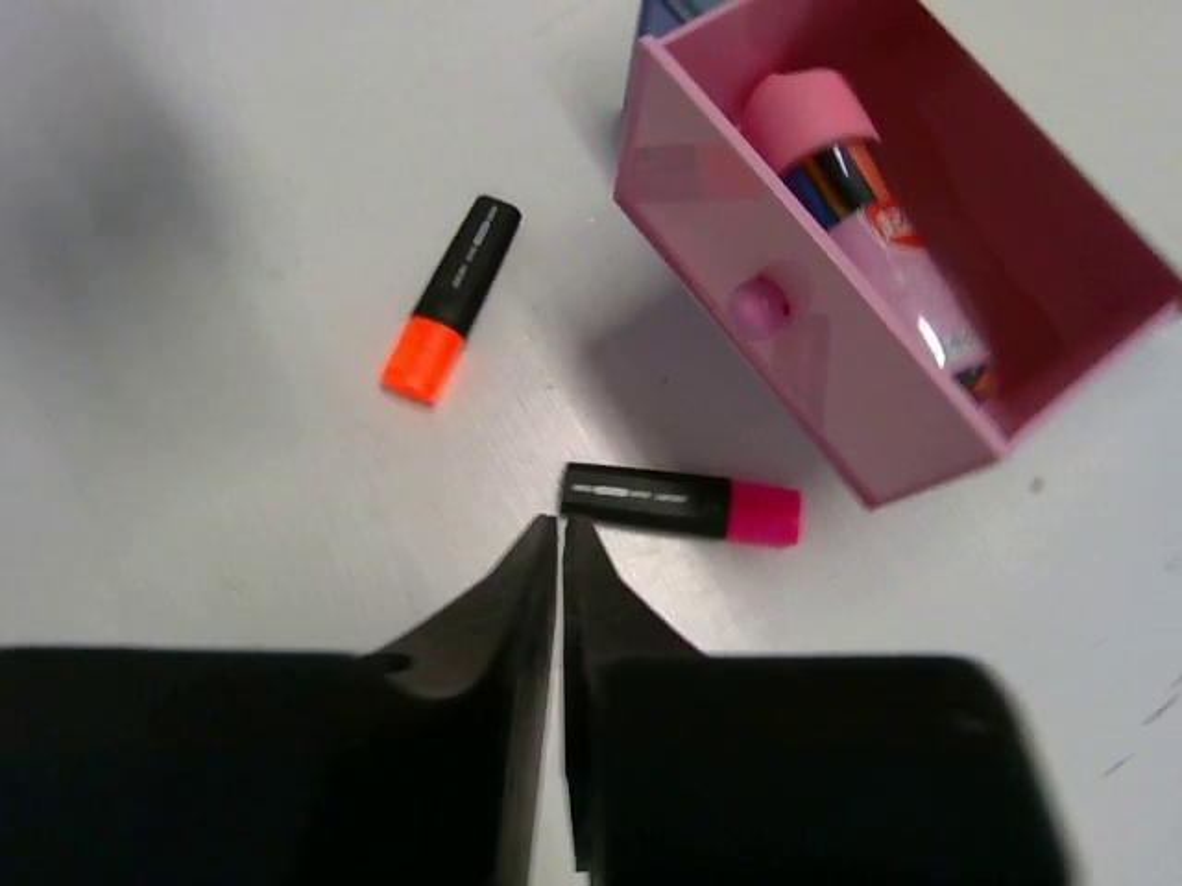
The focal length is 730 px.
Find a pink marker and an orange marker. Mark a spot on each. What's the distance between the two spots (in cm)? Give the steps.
Pink marker: pixel (630, 497), depth ≈ 31.2 cm
Orange marker: pixel (420, 364), depth ≈ 31.6 cm
Offset in the image plane ≈ 10.8 cm
Depth offset = 31.6 - 31.2 = 0.4 cm
Distance = √(offset in the image plane² + depth offset²) = √(10.8² + 0.4²) = 10.8 cm
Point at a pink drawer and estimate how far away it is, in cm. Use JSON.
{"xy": [1064, 285], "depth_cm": 22.5}
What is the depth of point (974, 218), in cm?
24.0
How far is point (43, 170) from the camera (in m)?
0.340
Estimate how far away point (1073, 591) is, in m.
0.334
